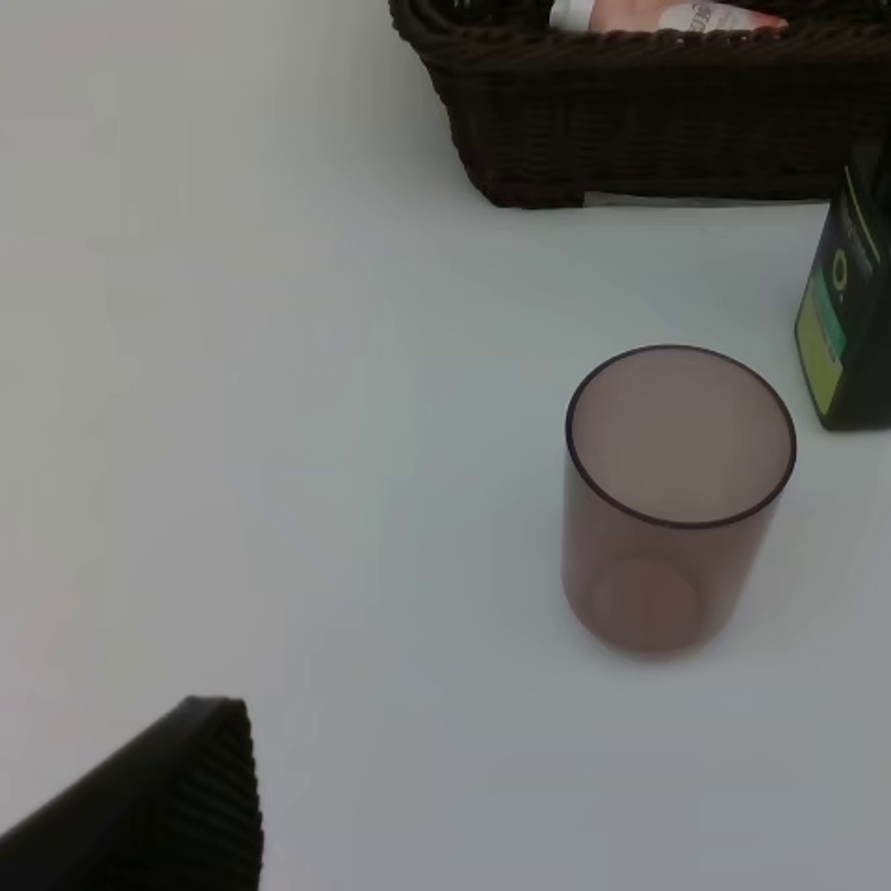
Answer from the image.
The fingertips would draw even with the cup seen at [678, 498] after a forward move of 0.261 metres.
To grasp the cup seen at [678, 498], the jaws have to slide right.
